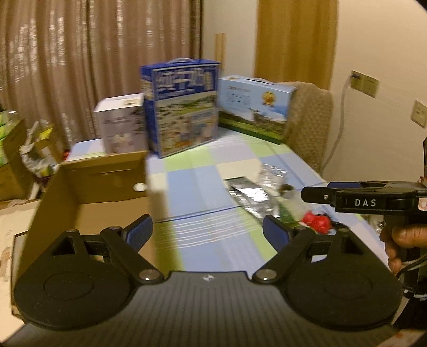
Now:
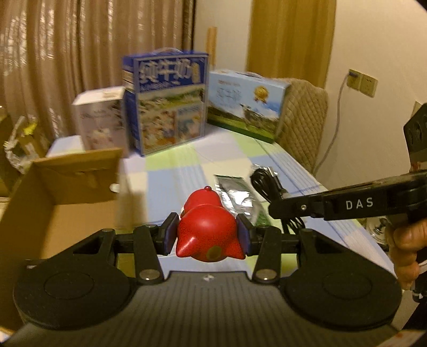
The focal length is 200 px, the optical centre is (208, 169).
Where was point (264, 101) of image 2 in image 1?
[271, 105]
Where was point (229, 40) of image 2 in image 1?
[237, 46]
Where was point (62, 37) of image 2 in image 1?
[73, 44]
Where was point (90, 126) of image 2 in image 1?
[112, 130]
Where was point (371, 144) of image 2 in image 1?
[374, 142]
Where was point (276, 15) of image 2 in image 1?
[281, 21]
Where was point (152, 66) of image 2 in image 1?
[168, 76]
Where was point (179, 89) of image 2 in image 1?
[193, 96]
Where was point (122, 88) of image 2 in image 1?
[141, 96]
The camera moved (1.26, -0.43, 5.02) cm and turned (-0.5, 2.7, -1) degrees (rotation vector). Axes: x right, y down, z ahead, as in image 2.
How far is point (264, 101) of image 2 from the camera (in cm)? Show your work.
Same point in image 1: (271, 105)
Lens distortion: too large to triangulate
Depth by eye ~ 60.4 cm
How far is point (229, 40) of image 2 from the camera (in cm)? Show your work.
Same point in image 1: (237, 46)
Lens distortion: too large to triangulate
Depth by eye ~ 78.7 cm
